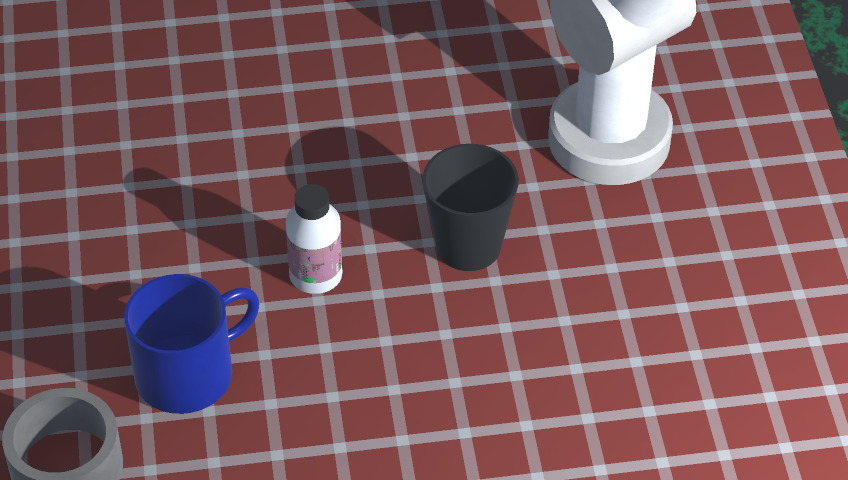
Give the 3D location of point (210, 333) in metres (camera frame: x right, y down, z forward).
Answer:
(-0.186, 0.082, 1.865)

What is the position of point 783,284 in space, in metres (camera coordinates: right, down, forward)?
(0.324, 0.040, 1.923)

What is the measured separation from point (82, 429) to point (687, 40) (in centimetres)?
72.7

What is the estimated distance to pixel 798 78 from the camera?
6.857 ft

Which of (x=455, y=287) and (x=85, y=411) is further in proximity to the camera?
(x=455, y=287)

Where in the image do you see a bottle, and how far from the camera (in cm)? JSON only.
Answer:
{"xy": [314, 241], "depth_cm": 185.9}

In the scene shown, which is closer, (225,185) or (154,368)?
(154,368)

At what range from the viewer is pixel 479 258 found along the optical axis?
75.43 inches

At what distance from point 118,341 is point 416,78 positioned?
0.42 m

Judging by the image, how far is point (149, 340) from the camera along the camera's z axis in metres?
1.86

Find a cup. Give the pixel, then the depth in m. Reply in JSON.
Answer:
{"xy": [469, 191], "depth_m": 1.941}

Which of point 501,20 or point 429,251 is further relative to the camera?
point 501,20

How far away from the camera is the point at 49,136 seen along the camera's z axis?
6.682ft

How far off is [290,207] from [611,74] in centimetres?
32.1

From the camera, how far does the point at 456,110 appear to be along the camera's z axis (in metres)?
2.06

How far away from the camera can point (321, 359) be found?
186.7cm

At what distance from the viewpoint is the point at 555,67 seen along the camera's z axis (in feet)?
6.88

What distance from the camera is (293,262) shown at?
189.4 centimetres

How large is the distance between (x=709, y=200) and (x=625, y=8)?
0.24 meters
